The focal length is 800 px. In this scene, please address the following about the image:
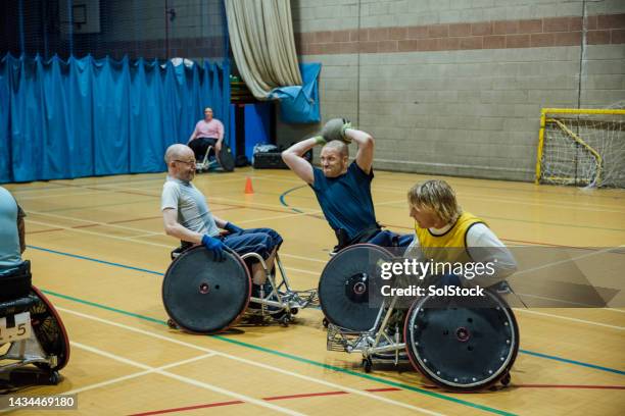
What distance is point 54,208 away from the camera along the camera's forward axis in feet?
40.2

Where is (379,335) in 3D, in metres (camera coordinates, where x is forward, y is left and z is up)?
(4.86, -0.40, -0.77)

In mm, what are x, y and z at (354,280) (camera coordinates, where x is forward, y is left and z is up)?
(5391, -284, -489)

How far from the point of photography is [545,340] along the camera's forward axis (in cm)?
566

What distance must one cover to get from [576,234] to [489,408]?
20.4 feet

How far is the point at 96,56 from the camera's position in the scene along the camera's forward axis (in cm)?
1683

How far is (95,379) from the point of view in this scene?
4.77 metres

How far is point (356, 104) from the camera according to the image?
1847 centimetres

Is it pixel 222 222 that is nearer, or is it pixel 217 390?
pixel 217 390

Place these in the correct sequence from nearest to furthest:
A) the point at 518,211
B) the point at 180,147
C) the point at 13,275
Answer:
the point at 13,275 → the point at 180,147 → the point at 518,211

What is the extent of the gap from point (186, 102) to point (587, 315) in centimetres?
1340

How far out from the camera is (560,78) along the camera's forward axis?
49.9 feet

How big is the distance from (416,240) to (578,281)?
126 inches

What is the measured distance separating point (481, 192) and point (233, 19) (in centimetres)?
762

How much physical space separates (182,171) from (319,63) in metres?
13.4

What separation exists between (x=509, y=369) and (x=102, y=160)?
1381cm

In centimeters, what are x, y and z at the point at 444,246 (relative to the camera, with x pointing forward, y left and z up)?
(455, -75, -22)

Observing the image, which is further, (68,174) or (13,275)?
(68,174)

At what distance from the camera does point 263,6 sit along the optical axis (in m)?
18.6

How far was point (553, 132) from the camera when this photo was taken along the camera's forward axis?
1542cm

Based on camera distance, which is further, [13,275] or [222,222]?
[222,222]

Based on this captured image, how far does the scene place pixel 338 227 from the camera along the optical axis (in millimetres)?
5879

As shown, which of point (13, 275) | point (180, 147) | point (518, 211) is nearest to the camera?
point (13, 275)
